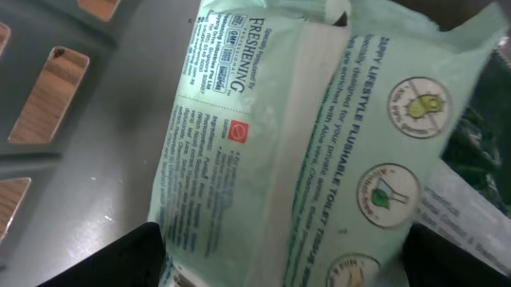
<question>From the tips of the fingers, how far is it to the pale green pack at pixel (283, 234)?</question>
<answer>20 millimeters</answer>
